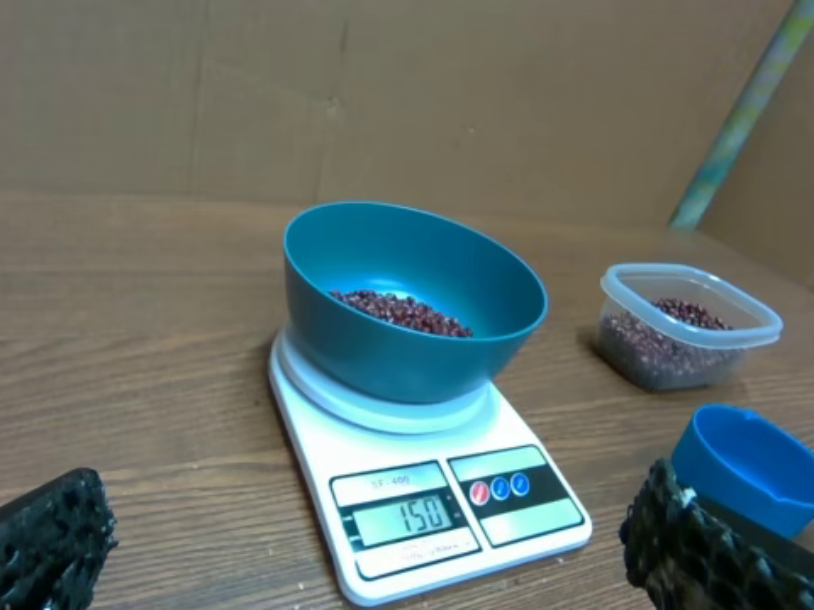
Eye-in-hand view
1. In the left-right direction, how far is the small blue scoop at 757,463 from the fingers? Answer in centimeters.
right 27.0 cm
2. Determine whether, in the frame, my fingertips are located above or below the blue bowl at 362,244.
below
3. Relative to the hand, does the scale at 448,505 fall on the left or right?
right
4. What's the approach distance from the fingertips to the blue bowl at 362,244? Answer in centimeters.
31.9 cm
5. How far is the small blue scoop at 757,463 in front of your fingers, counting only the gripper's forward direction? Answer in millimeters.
231 mm
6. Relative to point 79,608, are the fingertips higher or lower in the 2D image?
higher
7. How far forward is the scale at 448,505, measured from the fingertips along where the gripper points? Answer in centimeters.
14.9 cm
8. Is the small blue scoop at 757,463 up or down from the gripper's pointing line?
down
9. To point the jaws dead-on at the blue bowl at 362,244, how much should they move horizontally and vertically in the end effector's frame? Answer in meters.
left 0.014 m, down 0.067 m
